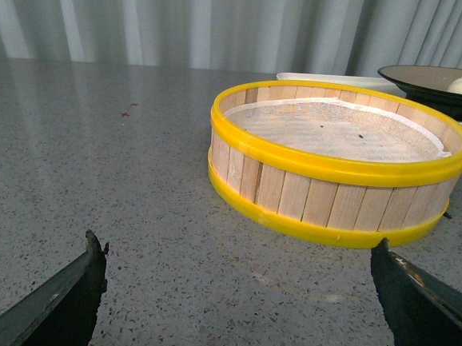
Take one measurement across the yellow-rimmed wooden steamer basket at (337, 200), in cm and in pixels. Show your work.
True size ≈ 18.4 cm
Opposite edges: (210, 147), (456, 182)
Apparent size = √((456 - 210)² + (182 - 147)²) = 248 px
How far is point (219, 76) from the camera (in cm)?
69.2
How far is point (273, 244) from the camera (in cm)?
22.8
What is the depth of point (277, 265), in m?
0.210
